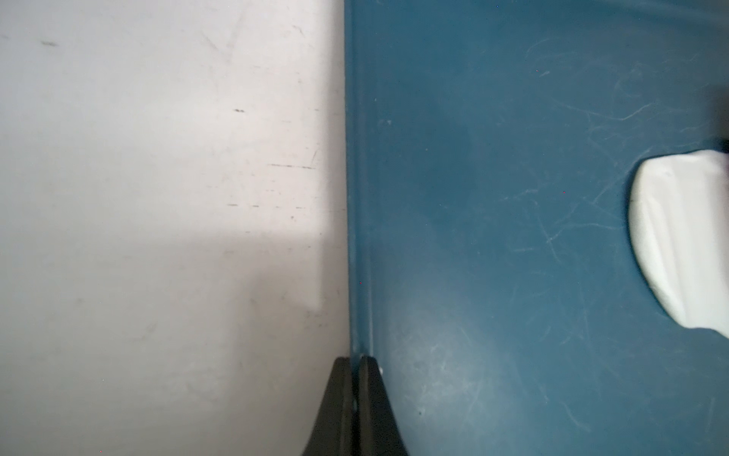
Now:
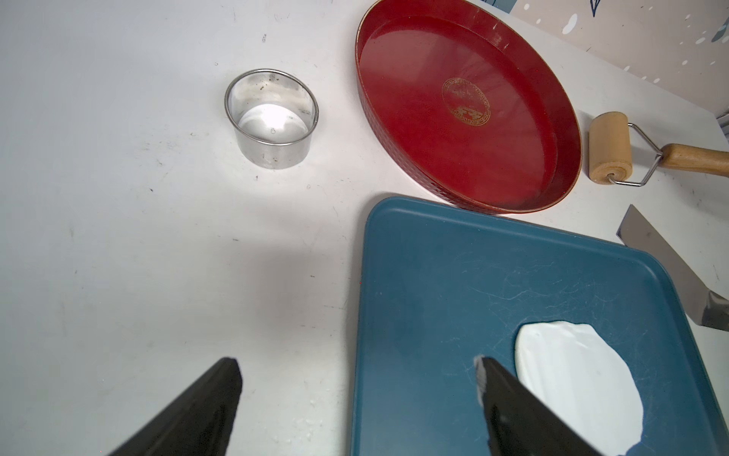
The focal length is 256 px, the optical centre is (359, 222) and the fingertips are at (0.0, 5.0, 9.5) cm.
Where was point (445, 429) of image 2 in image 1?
[515, 334]
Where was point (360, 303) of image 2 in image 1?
[346, 144]
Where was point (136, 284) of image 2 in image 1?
out of view
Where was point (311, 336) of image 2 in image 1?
[256, 219]
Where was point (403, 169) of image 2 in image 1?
out of view
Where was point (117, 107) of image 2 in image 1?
out of view
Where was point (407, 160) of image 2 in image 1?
out of view
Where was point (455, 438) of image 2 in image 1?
[531, 345]
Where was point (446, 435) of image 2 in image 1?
[517, 342]
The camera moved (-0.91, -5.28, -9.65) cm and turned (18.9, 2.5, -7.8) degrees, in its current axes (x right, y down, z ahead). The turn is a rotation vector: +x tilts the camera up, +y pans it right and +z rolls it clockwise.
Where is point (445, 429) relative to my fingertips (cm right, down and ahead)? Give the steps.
Same point in image 1: (515, 334)
Lens distortion: small
Without the rotation = (515, 334) rotated by (-18.9, -2.5, 7.8) degrees = (511, 478)
Parallax in x = 511 - 445 = 66 px
Pixels from centre = 511 - 359 = 152 px
Depth = (focal length × move right - pixels from centre × move ahead) / parallax = (256 × (-0.91) - 152 × (-9.65)) / 66 = (-232.96 - (-1466.8)) / 66 = 1233.84 / 66 = 18.7 cm
Right of the camera ≈ 6.3 cm
Down from the camera ≈ 14.2 cm
Offset = (right, down, depth) - fingertips = (6.3, 14.2, 18.7) - (0.0, 5.0, 9.5) = (6.3, 9.2, 9.2) cm
If I closed now, would that point be between the fingertips? no
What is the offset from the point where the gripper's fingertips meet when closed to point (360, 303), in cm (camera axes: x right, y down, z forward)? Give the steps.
Same point in image 1: (346, 144)
Lens distortion: small, but non-square pixels can throw off triangulation
Depth ≈ 19.7 cm
Right of the camera ≈ 0.1 cm
Down from the camera ≈ 5.8 cm
Offset = (right, down, depth) - fingertips = (0.1, 5.8, 19.7) - (0.0, 5.0, 9.5) = (0.1, 0.8, 10.2) cm
If I closed now, would that point be between the fingertips? no
